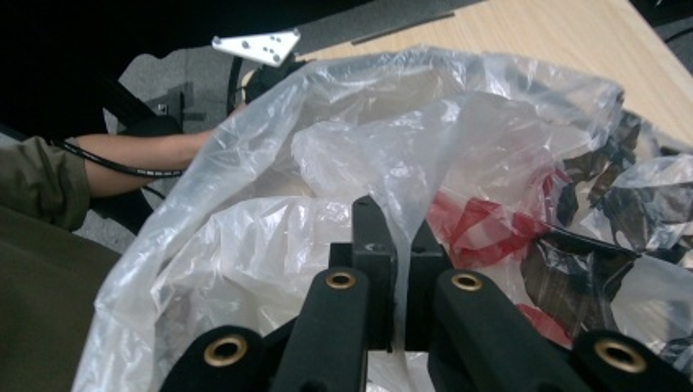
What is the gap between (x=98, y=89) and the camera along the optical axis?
126.9 cm

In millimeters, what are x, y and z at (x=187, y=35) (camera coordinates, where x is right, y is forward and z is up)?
(-595, 1323, 603)

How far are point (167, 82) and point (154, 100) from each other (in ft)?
0.353

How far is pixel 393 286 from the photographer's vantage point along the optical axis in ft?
0.265

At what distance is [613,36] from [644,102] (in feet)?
0.374

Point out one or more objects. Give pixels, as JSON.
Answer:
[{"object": "clear bag", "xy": [270, 214]}]

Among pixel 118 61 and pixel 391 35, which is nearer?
pixel 391 35

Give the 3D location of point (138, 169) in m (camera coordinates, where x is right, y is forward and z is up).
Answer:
(-0.314, 0.534, 0.040)

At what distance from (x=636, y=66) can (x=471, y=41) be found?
0.709ft

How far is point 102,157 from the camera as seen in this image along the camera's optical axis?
51.5 centimetres

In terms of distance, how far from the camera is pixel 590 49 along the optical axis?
49.1cm

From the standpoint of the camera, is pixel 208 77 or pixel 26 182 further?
pixel 208 77

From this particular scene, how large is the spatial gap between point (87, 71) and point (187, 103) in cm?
42.2

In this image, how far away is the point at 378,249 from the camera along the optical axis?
8.1 cm

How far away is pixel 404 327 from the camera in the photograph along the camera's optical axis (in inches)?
3.16

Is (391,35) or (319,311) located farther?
(391,35)

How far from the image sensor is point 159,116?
59.8 centimetres

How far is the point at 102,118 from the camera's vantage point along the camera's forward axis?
1346mm
